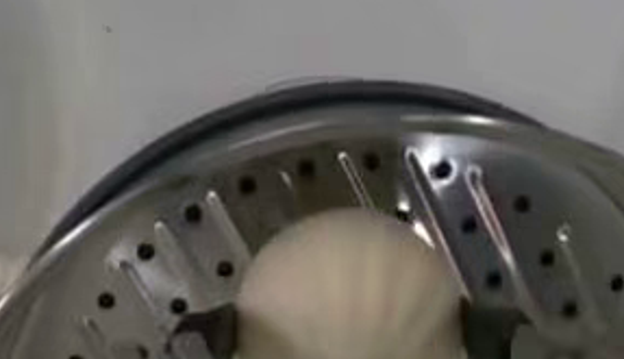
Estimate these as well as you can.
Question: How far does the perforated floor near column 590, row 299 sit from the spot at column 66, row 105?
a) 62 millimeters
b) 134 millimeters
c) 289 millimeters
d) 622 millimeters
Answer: c

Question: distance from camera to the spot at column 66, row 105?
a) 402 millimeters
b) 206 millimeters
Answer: a

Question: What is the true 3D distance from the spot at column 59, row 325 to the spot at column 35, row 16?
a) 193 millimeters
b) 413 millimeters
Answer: a

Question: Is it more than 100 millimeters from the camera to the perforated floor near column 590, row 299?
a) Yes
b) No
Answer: a

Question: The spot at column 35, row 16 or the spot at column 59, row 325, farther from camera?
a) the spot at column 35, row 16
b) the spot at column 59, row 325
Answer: a

